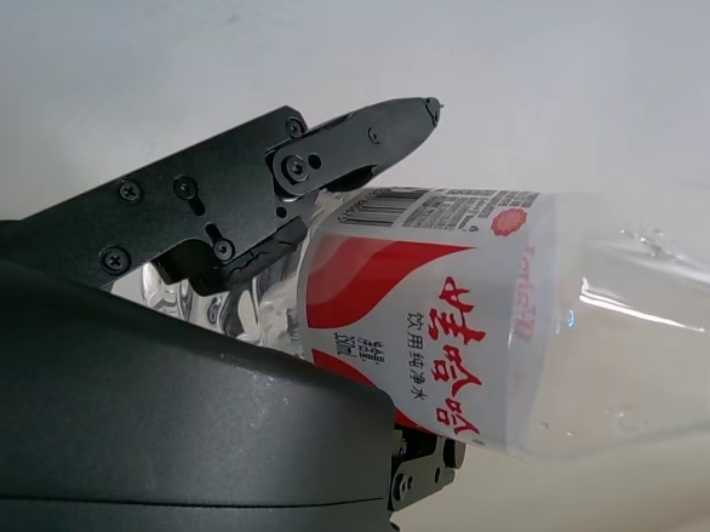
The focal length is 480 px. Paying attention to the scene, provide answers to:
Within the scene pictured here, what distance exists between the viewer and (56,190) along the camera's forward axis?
0.180 meters

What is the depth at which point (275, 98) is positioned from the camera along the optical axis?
0.678 ft

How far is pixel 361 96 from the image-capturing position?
0.736ft

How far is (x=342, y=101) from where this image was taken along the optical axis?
0.723 ft

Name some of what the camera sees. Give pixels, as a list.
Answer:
- red label (437, 314)
